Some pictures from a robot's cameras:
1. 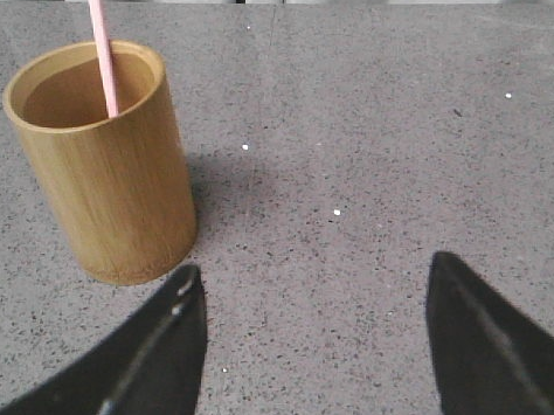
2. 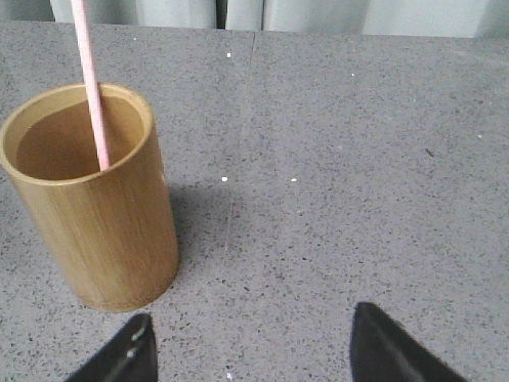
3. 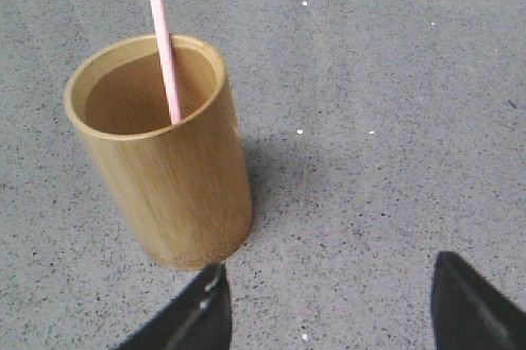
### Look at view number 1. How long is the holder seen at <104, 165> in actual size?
~14.5 cm.

